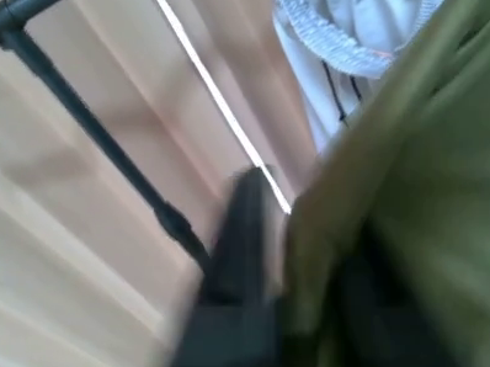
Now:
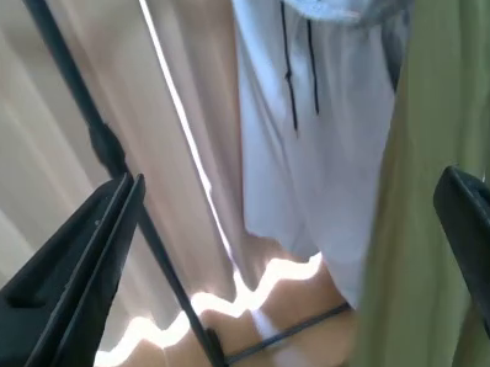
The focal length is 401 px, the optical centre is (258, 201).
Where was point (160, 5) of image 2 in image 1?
[213, 62]
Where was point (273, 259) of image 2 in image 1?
hidden
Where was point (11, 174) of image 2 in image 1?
[113, 229]
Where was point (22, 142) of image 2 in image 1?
[117, 202]
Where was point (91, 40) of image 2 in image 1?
[157, 106]
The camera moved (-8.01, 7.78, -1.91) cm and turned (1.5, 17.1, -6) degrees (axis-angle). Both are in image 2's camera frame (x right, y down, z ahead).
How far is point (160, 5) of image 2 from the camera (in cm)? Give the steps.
Match in image 1: (213, 62)
Lens distortion: small
Corrected for the turn = (213, 62) rotated by (-1.5, -17.1, 6) degrees = (101, 53)
Parallax in x = 101 - 160 = -59 px
Pixels from centre = 101 - 258 = -157 px
Depth = (focal length * move right - pixels from centre * move ahead) / parallax = (401 * (-8.01) - (-157) * (-1.91)) / (-59) = (-3212.01 - 299.87) / (-59) = -3511.88 / (-59) = 59.5 cm
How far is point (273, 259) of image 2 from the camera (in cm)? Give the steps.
Match in image 1: hidden, so can't triangulate
Estimated depth ≈ 110.2 cm
